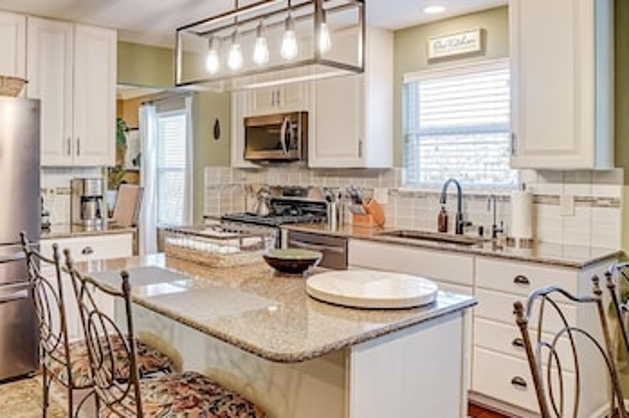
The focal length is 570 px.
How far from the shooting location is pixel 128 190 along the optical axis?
15.2ft

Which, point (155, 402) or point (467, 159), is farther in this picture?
point (467, 159)

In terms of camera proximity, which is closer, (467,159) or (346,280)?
(346,280)

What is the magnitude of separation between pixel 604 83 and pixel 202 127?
333cm

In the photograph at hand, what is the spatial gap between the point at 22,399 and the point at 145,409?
203cm

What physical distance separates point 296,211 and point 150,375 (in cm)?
294

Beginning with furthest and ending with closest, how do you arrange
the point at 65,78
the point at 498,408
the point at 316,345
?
the point at 65,78 > the point at 498,408 > the point at 316,345

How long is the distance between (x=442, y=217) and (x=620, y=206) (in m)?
1.08

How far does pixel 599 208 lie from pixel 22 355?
3.64m

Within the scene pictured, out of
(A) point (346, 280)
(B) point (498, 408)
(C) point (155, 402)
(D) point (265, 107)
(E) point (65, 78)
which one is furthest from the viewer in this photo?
(D) point (265, 107)

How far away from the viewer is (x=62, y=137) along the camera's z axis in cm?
406

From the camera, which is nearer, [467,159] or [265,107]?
[467,159]

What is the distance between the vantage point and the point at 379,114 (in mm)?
4346

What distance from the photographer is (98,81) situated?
13.8 ft

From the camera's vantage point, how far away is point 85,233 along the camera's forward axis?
391 centimetres

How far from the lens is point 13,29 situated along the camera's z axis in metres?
3.81

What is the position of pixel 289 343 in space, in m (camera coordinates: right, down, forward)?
(-0.07, 0.34, 1.46)

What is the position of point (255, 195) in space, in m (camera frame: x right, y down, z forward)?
(-0.58, -0.13, 5.37)

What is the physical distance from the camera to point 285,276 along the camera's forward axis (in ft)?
7.65

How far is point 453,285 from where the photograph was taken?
3.42 meters

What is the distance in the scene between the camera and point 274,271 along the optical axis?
241 cm

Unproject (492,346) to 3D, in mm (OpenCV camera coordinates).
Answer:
(985, 766, 3309)

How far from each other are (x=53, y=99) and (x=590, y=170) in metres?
3.63
